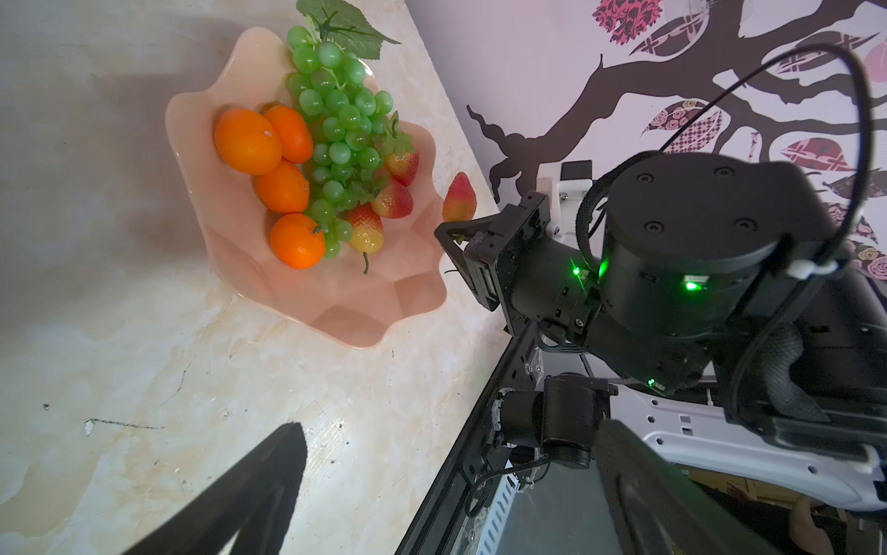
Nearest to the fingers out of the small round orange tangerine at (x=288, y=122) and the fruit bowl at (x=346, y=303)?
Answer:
the fruit bowl
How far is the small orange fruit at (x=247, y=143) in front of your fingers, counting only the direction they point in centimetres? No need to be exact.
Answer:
16 cm
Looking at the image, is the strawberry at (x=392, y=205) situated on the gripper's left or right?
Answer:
left
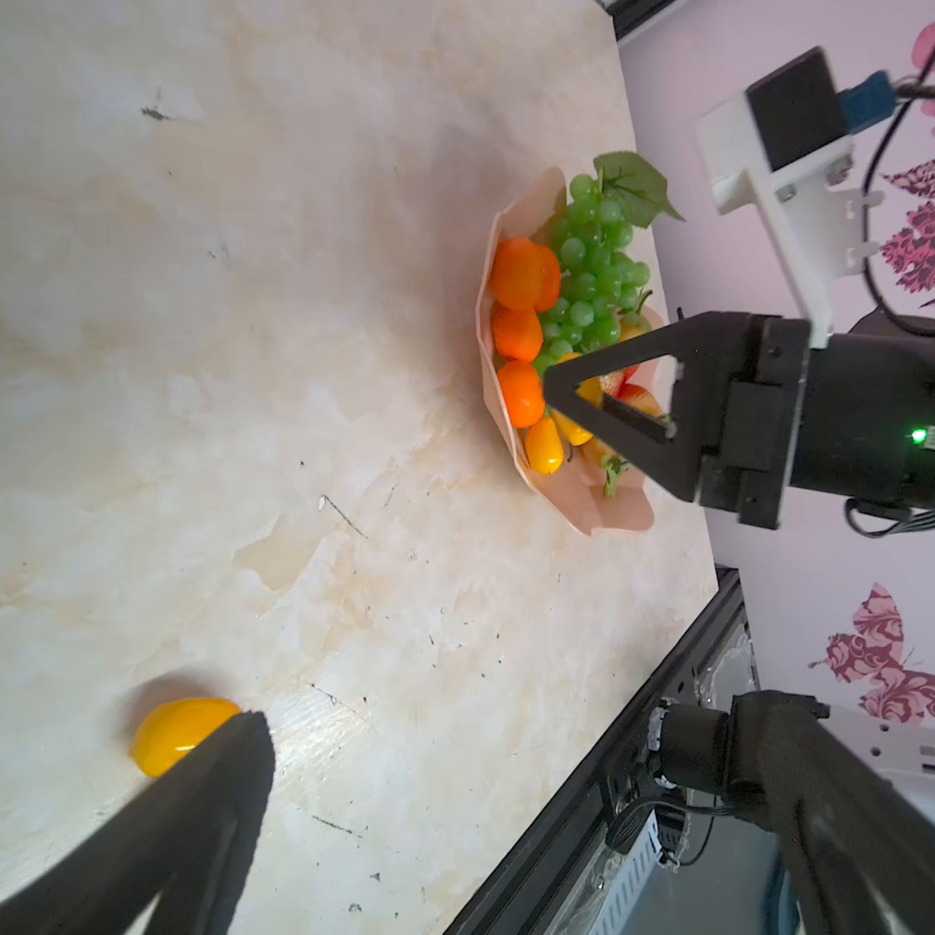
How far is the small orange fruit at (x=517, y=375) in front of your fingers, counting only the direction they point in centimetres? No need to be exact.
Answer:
27 cm
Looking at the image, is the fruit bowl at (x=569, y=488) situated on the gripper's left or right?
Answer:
right
